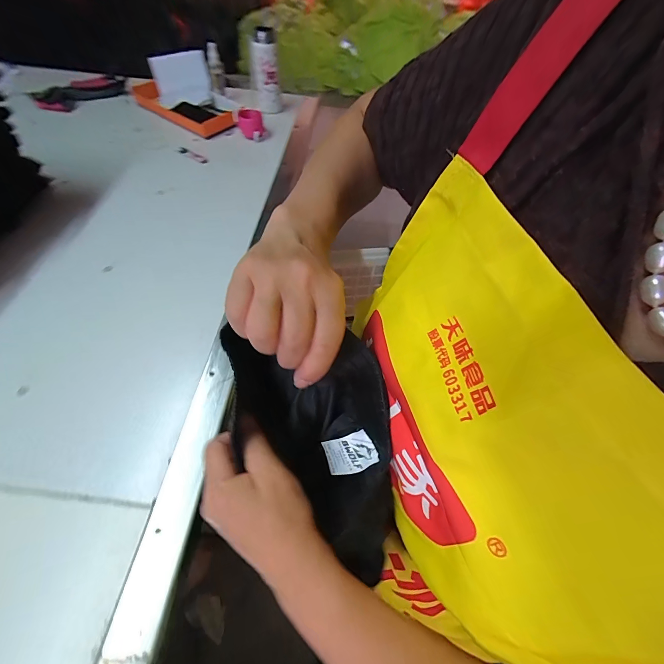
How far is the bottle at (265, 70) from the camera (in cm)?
91.5
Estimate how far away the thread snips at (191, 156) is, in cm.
80.7
